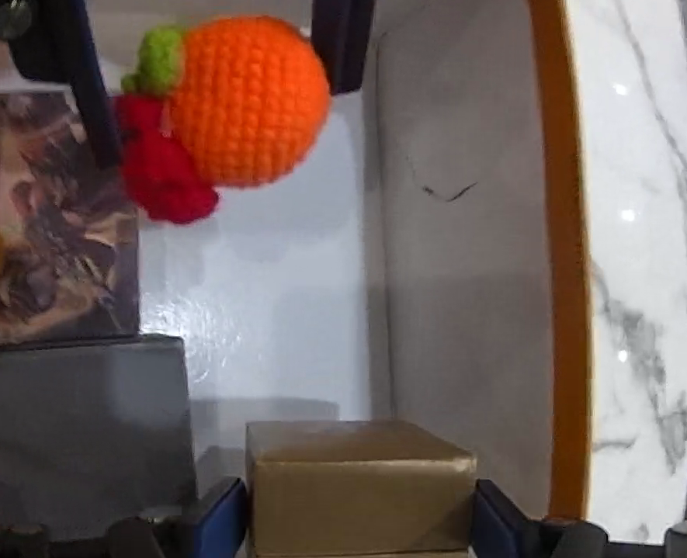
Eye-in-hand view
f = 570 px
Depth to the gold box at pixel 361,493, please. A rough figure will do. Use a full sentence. From the viewpoint of this photo, the gold box at pixel 361,493 is 0.12 metres away.
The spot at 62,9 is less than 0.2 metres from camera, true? yes
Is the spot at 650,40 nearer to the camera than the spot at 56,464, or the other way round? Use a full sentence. Out of the spot at 56,464 and the spot at 650,40, closest to the camera is the spot at 56,464.
